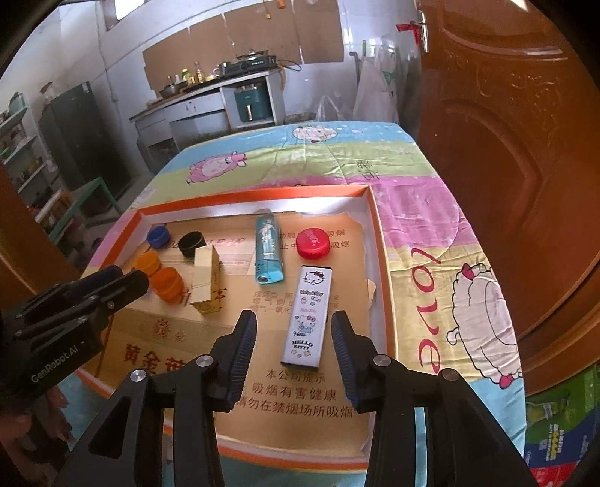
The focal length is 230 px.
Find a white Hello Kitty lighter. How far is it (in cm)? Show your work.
Position in the image: (308, 312)
Edges: (291, 313), (326, 320)
Apparent span = √((326 − 291)² + (320 − 313)²) = 36 px
Physical span ≈ 2.5 cm
Distance = focal length × physical span / apparent span = 230 × 2.5 / 36 = 16.0 cm
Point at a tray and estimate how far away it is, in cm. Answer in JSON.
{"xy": [379, 239], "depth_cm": 17.4}
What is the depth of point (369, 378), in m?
0.07
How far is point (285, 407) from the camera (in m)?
0.13
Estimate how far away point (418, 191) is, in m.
0.26
